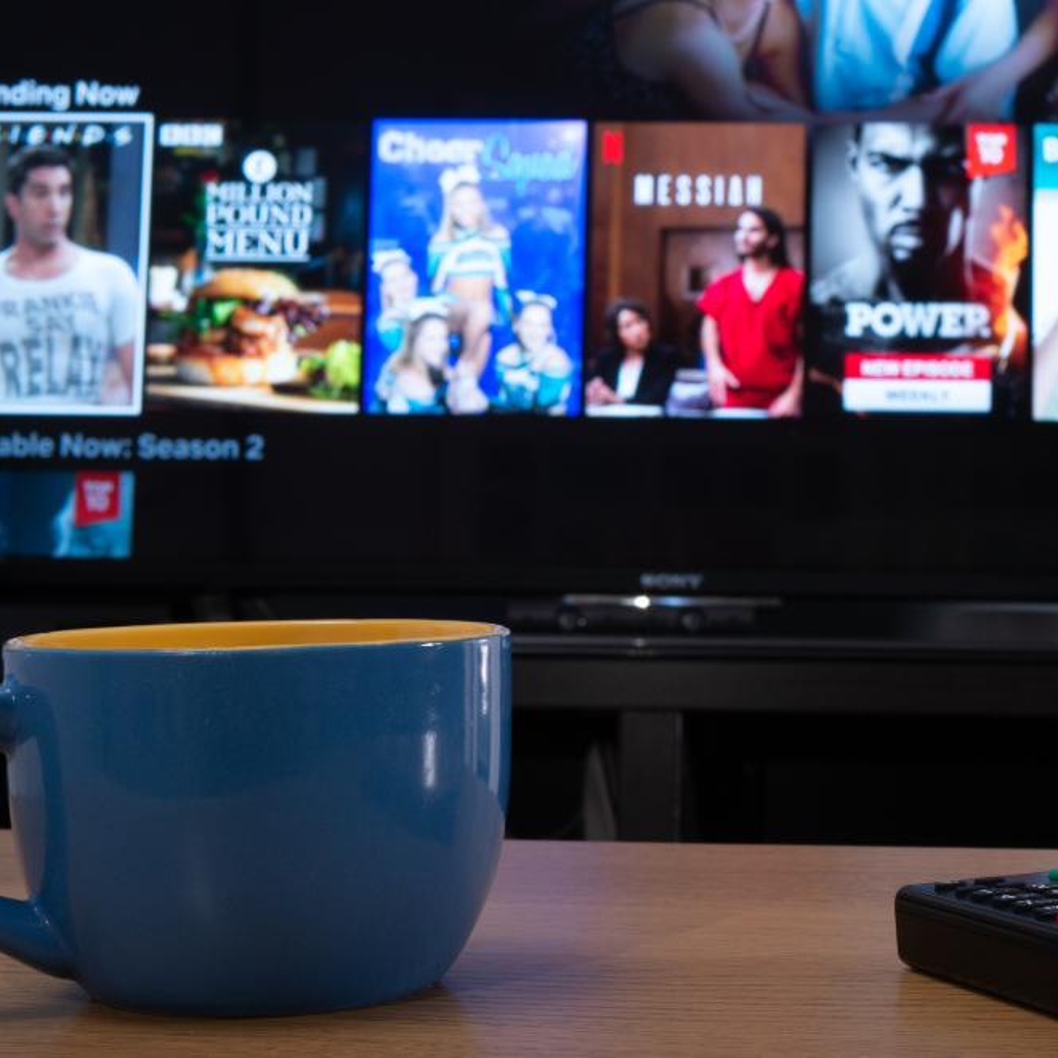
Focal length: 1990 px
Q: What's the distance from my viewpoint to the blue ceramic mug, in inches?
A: 16.7 inches
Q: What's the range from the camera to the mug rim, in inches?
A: 18.7 inches
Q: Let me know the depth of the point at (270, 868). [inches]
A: 16.7 inches
